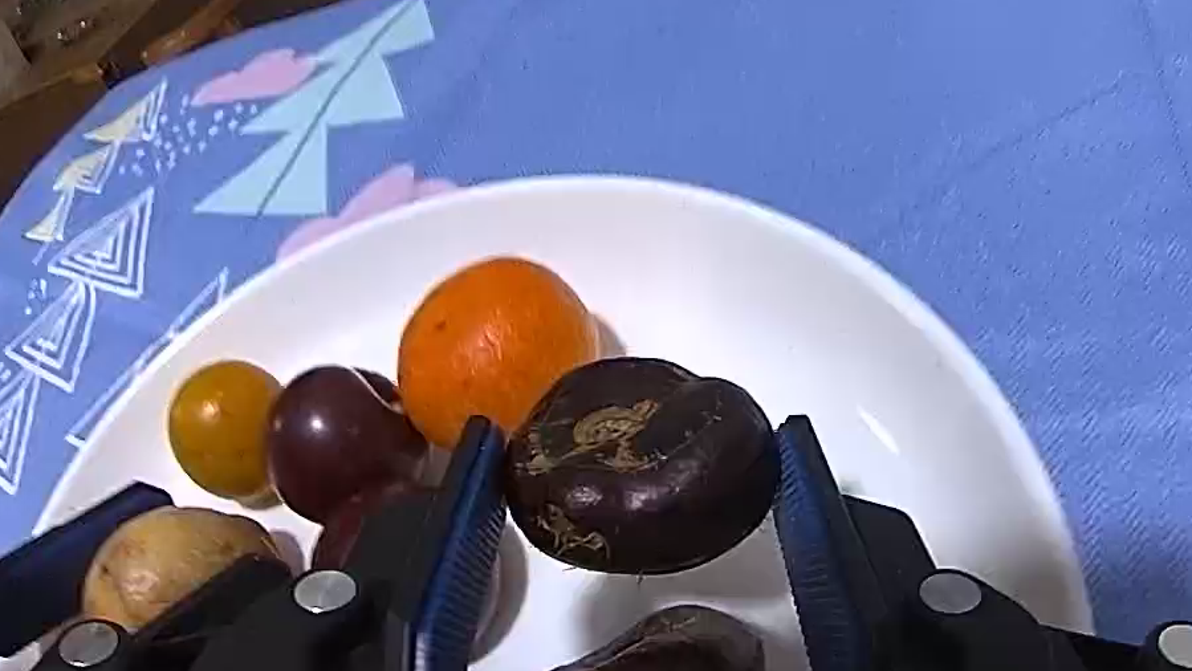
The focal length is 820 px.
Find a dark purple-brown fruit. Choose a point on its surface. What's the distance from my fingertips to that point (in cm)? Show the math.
Where the fingertips would meet: at (649, 457), depth ≈ 12.9 cm
Dark purple-brown fruit: at (639, 467), depth ≈ 10.7 cm
Forward = object depth - fingertip depth = 10.7 - 12.9 = -2.2 cm
Right of the fingertips ≈ -0.1 cm
Down from the fingertips ≈ -0.5 cm
Distance = sqrt(forward^2 + right^2 + down^2) = sqrt((-2.2)^2 + (-0.1)^2 + (-0.5)^2) = 2.3 cm
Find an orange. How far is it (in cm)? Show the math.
Position in the image: (500, 330)
Opposite edges: (410, 415), (562, 281)
Apparent size = sqrt((562 - 410)^2 + (415 - 281)^2) = 203 px
Physical size ≈ 4.6 cm
Depth = focal length * physical size / apparent size = 820 * 4.6 / 203 = 18.6 cm
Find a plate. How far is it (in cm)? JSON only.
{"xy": [714, 281], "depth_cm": 18.9}
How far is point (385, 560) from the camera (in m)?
0.08
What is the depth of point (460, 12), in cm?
36.7
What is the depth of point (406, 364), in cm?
17.8
